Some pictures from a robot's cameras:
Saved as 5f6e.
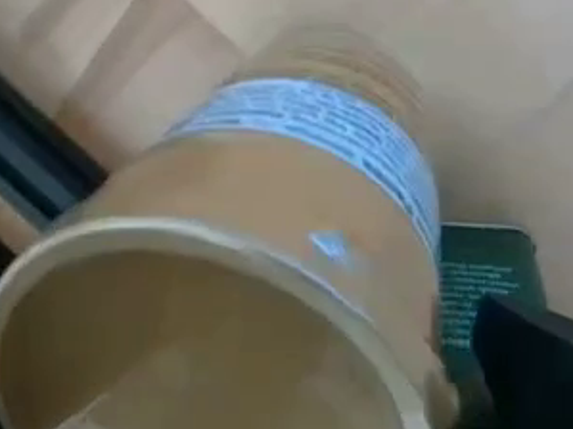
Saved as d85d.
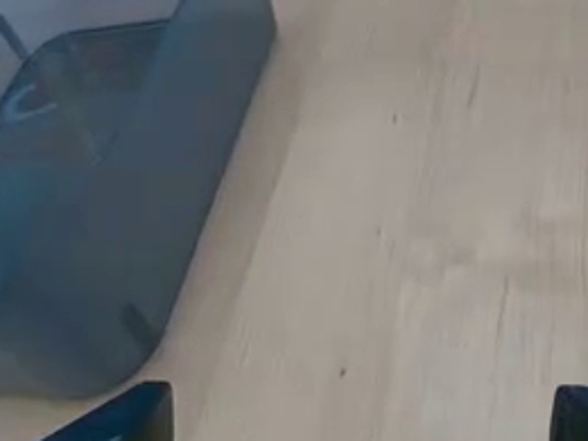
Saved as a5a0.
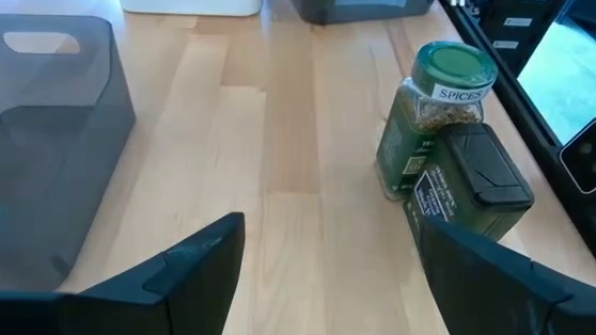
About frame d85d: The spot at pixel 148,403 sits 0.096 metres from the camera.
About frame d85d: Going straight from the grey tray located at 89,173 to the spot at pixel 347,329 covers 0.078 metres.
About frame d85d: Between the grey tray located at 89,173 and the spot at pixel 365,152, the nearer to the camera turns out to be the grey tray located at 89,173.
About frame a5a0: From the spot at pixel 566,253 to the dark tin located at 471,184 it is 0.137 metres.
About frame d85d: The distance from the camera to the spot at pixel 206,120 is 0.235 metres.
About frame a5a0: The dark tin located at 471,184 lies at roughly 0.174 metres from the camera.
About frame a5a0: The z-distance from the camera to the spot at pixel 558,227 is 0.259 metres.
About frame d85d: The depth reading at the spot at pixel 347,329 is 0.197 metres.
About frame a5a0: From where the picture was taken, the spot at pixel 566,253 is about 0.245 metres away.
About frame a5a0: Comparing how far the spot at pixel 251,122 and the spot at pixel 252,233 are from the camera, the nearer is the spot at pixel 252,233.
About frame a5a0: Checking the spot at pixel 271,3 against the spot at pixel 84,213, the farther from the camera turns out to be the spot at pixel 271,3.
